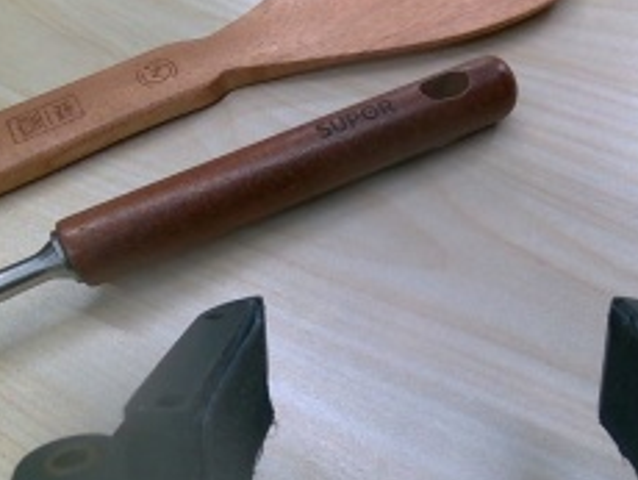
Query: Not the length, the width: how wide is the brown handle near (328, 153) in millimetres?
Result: About 17mm
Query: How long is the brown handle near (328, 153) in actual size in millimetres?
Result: About 120mm
